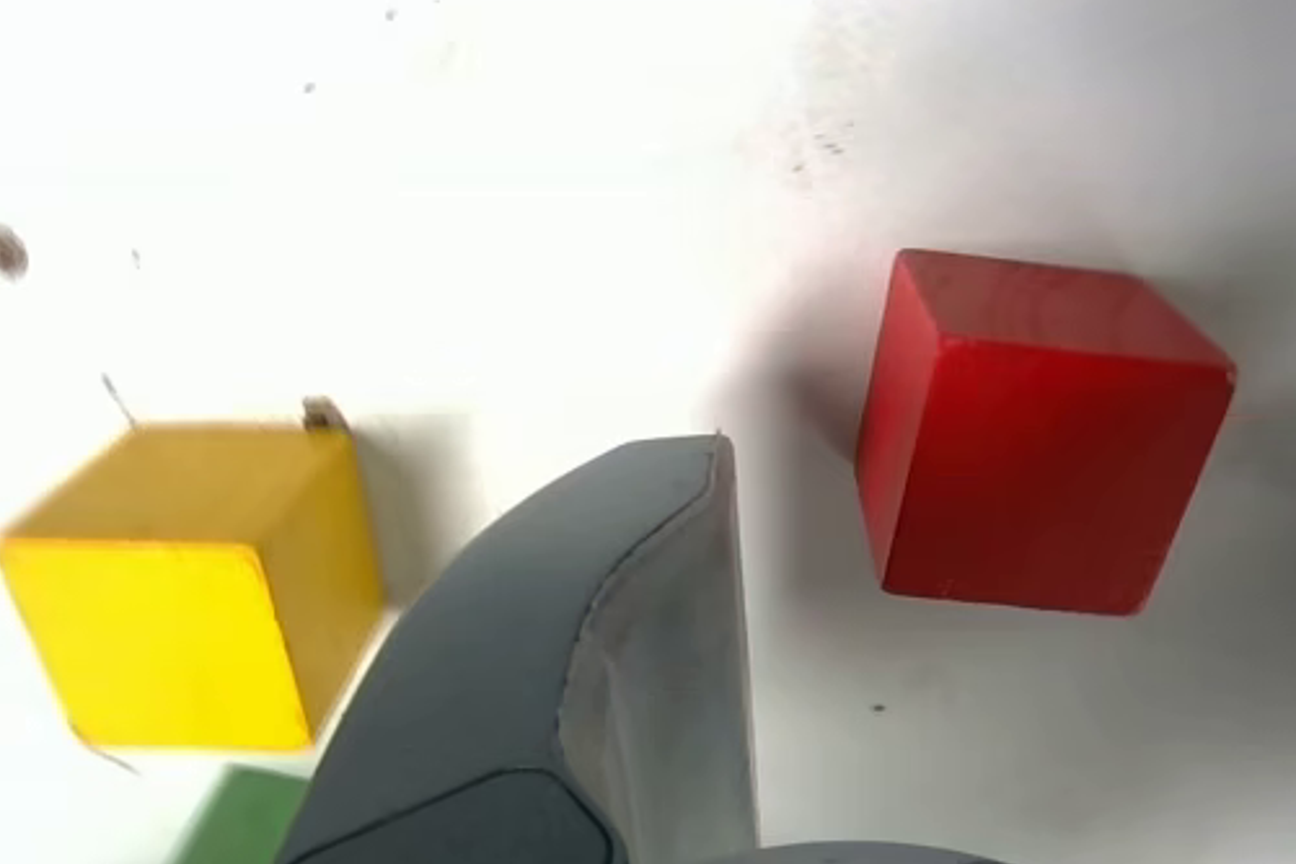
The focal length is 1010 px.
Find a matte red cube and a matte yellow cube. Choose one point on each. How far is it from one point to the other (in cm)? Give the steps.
Matte red cube: at (1043, 415), depth: about 13.3 cm
Matte yellow cube: at (192, 578), depth: about 14.7 cm
Gap in the image plane: about 12.2 cm
Depth gap = 14.7 - 13.3 = 1.4 cm
Total distance = sqrt(gap in the image plane^2 + depth gap^2) = sqrt(12.2^2 + 1.4^2) = 12.3 cm
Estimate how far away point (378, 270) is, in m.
0.16
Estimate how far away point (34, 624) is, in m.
0.15
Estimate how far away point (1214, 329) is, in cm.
16.7
